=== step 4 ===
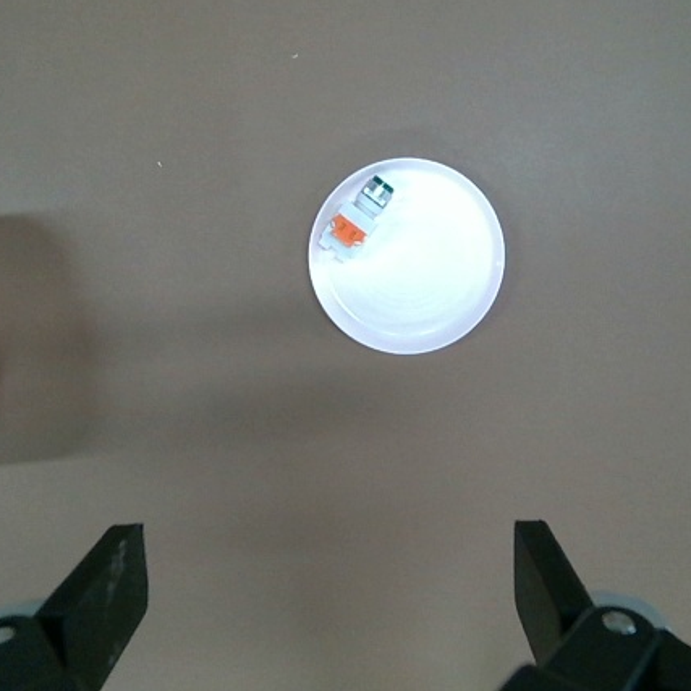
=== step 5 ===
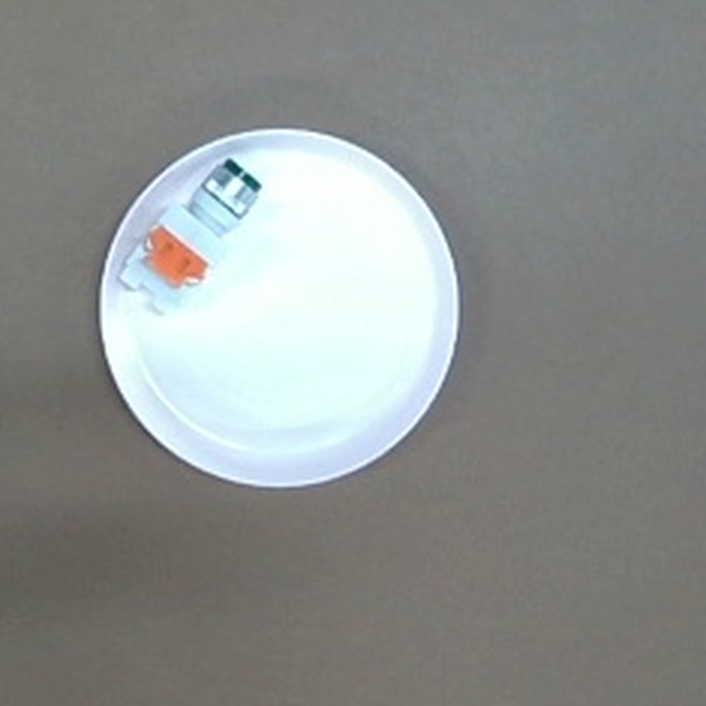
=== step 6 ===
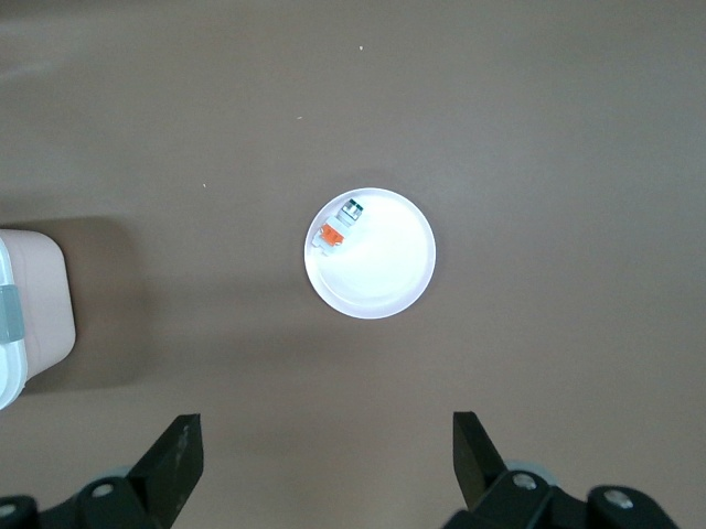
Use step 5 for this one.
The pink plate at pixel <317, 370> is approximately 185mm in width.
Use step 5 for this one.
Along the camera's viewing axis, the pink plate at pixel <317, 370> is 615mm out.
